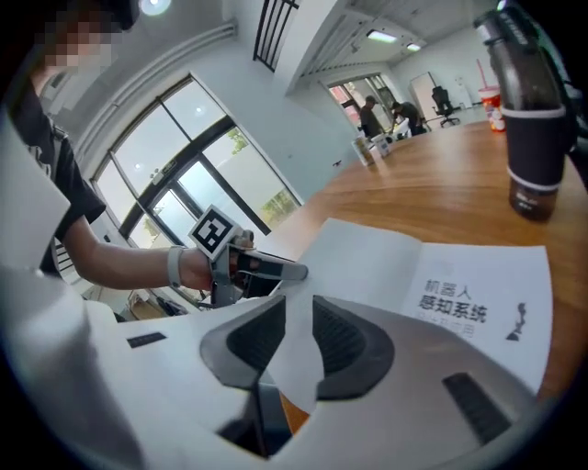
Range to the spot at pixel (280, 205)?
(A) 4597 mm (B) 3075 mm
(B)
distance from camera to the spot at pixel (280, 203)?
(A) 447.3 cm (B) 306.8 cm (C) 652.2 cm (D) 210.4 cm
(B)
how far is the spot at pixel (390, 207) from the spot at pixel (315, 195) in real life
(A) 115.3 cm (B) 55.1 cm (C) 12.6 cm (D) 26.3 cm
(B)
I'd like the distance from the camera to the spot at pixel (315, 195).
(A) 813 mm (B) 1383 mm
(A)
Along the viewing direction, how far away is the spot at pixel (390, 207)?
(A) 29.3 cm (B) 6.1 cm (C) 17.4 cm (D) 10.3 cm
(A)
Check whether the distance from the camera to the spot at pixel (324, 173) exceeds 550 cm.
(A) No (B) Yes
(A)
